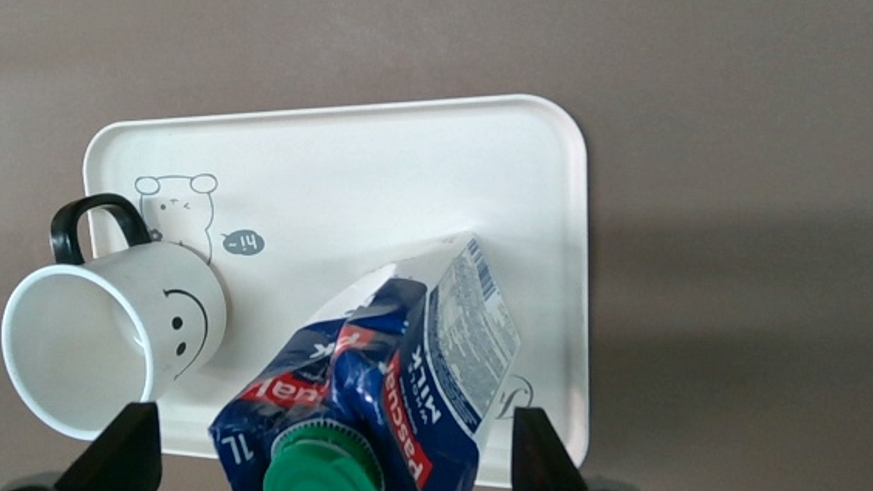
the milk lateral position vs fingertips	Right 1.2 centimeters.
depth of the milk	15.7 centimeters.
